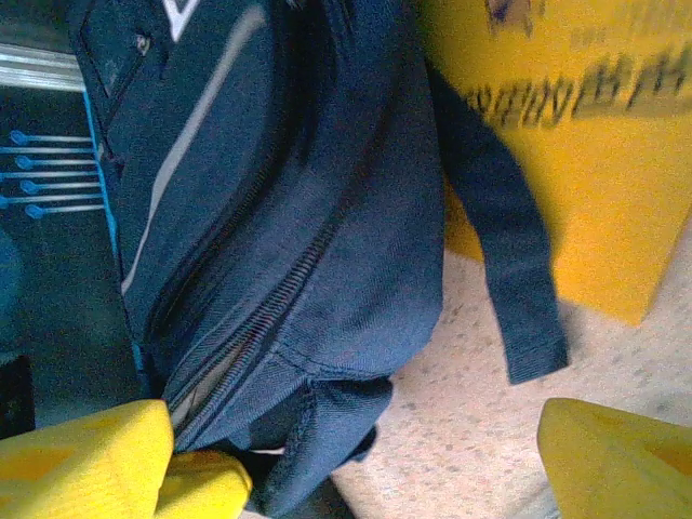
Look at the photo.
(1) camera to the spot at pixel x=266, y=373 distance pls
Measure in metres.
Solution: 0.144 metres
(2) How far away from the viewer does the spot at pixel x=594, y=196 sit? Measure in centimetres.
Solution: 14.4 centimetres
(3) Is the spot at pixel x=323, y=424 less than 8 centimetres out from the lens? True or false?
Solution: false
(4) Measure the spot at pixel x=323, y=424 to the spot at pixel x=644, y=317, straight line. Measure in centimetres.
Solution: 12.3 centimetres
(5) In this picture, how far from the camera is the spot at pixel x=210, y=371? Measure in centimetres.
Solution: 14.4 centimetres
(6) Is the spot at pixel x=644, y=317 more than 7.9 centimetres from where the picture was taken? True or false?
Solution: true
